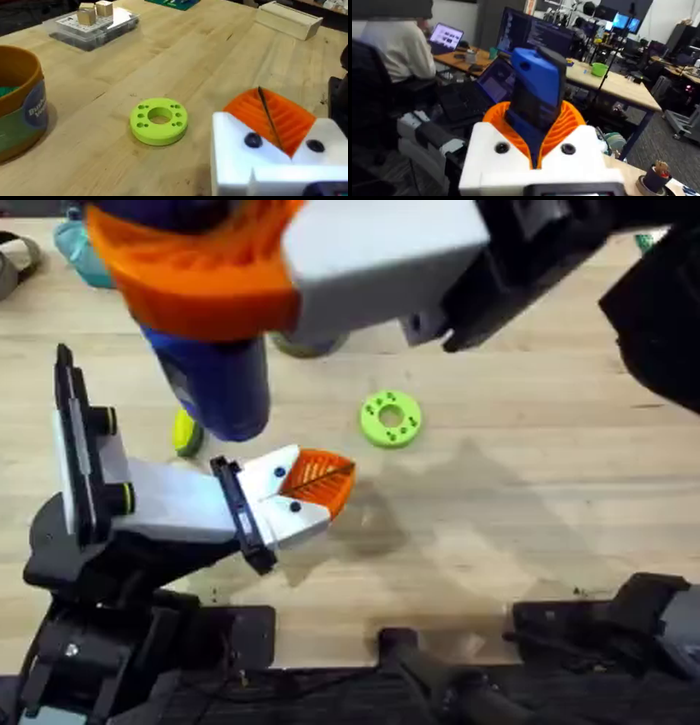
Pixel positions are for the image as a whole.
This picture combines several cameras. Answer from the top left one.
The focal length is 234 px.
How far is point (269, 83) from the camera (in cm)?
50.7
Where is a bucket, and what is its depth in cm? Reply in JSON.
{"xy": [17, 109], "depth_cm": 26.1}
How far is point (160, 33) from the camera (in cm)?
63.8
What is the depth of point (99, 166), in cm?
30.0
